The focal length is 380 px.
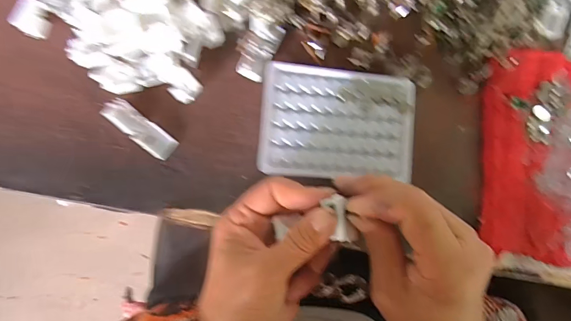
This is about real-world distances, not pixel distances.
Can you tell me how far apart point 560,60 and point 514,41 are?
0.168 ft

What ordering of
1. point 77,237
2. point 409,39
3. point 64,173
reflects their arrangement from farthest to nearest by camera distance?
point 77,237, point 409,39, point 64,173

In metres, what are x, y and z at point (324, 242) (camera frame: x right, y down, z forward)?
(0.024, 0.050, 0.224)

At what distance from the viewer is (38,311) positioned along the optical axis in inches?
38.13

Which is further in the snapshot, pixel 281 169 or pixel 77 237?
pixel 77 237

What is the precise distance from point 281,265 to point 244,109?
15.9 cm

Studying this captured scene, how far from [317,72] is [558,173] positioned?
25.2 centimetres

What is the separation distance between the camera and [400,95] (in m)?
0.330

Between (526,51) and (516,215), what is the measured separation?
16.1 cm

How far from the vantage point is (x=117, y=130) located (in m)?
0.316

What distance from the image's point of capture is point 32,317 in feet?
3.159

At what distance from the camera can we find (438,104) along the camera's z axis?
352 mm

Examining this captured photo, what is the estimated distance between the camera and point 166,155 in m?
0.322

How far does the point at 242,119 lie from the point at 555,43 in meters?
0.325

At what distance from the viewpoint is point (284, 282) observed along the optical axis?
0.738 ft

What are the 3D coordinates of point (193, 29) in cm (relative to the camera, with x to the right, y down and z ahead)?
(-7.5, -10.7, 31.7)

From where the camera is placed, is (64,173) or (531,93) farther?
(531,93)

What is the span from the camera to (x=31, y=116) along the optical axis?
32.3cm

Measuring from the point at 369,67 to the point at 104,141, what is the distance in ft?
0.788

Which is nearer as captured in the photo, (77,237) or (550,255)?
(550,255)

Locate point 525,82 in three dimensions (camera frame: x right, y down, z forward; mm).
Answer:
(233, -76, 352)

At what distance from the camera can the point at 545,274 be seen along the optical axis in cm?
34.0

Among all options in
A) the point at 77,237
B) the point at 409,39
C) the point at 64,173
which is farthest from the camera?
the point at 77,237
